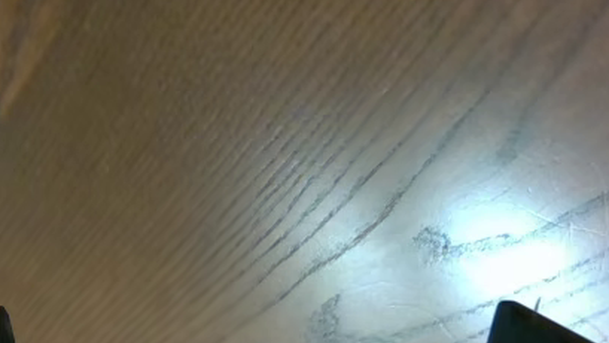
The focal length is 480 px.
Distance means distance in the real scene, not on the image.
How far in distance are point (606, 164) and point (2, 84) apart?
0.867ft

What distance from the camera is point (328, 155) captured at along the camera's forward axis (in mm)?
213

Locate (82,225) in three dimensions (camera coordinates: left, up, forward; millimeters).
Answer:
(115, -28, 239)

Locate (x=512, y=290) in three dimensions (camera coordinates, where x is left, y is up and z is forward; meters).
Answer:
(-0.094, -0.054, 0.231)

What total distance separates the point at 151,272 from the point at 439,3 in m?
0.18

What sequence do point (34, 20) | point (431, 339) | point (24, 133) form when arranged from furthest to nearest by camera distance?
point (431, 339)
point (24, 133)
point (34, 20)

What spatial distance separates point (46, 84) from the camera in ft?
0.69

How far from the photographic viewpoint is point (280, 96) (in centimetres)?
20.4

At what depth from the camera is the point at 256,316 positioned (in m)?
0.25

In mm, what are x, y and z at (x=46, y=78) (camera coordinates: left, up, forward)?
(118, 43, 209)

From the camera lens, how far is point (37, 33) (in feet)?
0.66

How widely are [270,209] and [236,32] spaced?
3.20 inches

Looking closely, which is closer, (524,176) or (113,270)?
(524,176)

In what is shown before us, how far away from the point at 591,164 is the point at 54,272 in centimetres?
26.2

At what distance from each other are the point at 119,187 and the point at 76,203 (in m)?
0.03

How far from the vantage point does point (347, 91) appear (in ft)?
0.66

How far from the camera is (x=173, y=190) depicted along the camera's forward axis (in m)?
0.23

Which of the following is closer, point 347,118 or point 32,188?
point 347,118

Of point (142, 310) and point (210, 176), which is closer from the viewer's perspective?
point (210, 176)

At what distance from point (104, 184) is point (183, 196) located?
0.04 meters

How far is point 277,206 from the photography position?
22.5 centimetres

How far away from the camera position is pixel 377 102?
0.20 m

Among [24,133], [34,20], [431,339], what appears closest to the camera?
[34,20]
